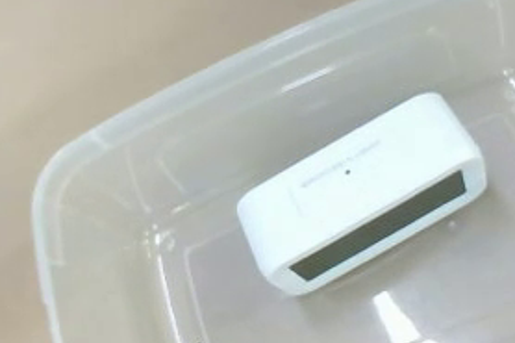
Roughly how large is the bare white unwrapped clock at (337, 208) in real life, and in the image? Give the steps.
Real size ≈ 13.3 cm
Edges: (254, 257), (469, 133)
Apparent size = √((469 - 254)² + (257 - 133)²) = 248 px
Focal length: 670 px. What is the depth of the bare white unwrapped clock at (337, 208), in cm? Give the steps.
Depth = focal length × real size / apparent size = 670 × 13.3 / 248 = 35.9 cm
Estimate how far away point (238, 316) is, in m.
0.418
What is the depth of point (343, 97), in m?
0.413
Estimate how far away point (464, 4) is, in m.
0.370
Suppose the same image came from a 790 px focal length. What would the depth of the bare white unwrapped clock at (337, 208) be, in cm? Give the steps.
Depth = focal length × real size / apparent size = 790 × 13.3 / 248 = 42.4 cm
